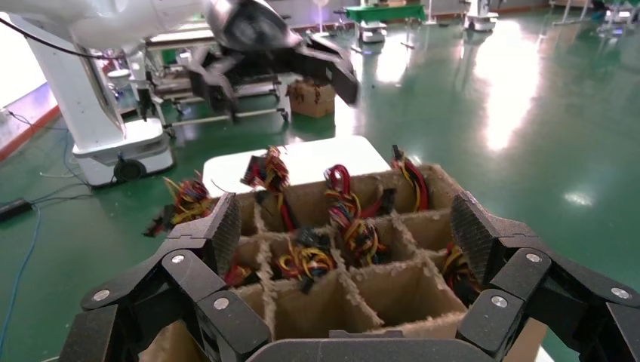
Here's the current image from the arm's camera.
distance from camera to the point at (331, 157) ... 108.3 cm.
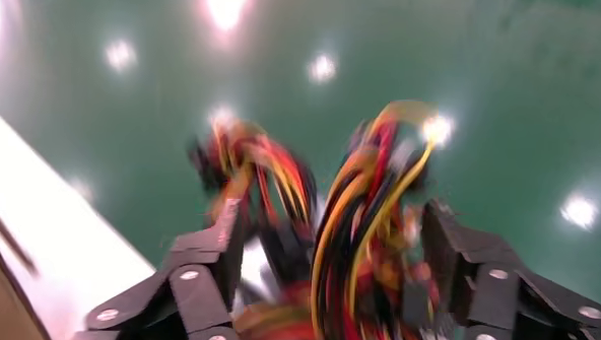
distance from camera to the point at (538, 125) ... 238.6 cm.
